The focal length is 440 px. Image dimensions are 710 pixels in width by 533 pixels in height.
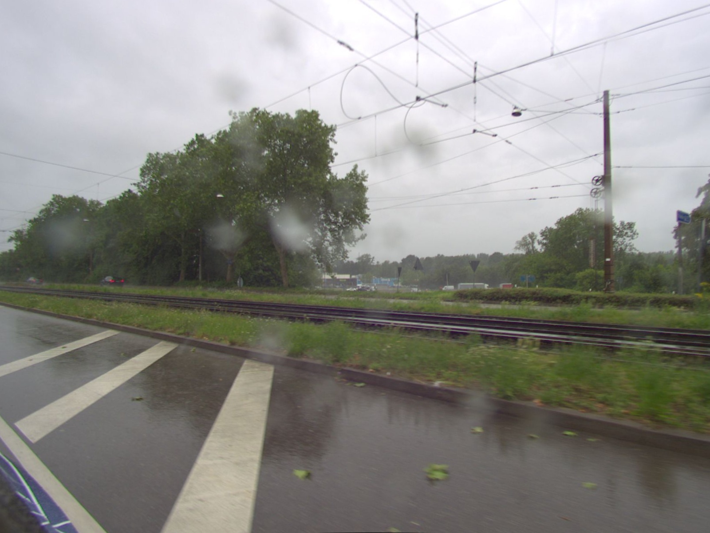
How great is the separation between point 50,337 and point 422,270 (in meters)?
28.5

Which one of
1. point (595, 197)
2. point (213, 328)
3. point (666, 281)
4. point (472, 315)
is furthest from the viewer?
point (666, 281)

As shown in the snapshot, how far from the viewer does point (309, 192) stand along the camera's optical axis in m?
41.6

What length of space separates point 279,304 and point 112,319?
8895 millimetres

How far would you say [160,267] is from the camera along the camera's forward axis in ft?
215

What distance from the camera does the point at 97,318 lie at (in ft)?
44.7

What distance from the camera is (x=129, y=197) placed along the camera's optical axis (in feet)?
197

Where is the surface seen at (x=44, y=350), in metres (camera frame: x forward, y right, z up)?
(9.14, -6.18, -1.62)

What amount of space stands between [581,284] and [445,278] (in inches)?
1245

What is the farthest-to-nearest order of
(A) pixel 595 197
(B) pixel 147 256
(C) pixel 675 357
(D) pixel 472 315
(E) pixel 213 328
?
1. (B) pixel 147 256
2. (A) pixel 595 197
3. (D) pixel 472 315
4. (E) pixel 213 328
5. (C) pixel 675 357

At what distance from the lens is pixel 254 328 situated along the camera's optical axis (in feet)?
28.7

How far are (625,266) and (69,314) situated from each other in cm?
6916

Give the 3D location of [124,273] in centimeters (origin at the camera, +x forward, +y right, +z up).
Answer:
(7392, -3740, -116)

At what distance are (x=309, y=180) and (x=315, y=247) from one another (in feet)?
35.9

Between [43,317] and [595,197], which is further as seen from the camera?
[595,197]

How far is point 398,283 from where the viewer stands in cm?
4868

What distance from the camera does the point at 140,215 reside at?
2393 inches

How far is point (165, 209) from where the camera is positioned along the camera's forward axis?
182 feet

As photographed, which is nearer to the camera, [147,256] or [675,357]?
[675,357]

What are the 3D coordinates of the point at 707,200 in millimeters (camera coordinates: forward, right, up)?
(33880, 28037, 5113)

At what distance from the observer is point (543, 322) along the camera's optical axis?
12.4m

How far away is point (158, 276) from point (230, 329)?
199 feet

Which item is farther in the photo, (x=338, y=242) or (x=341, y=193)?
(x=338, y=242)
